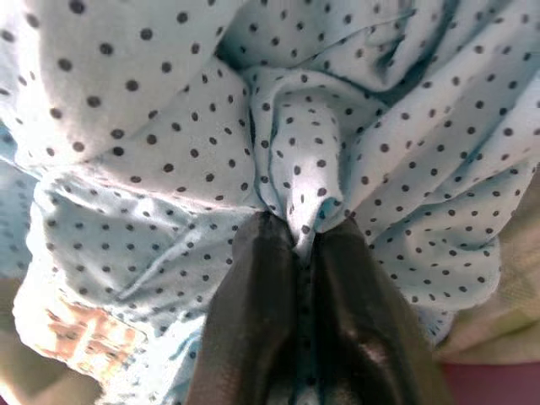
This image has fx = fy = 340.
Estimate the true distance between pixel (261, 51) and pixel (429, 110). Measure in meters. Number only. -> 0.044
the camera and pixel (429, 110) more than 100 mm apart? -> No.
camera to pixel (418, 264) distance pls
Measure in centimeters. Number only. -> 10.9
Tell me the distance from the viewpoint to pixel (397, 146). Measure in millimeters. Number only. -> 85
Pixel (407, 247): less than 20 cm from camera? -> Yes.
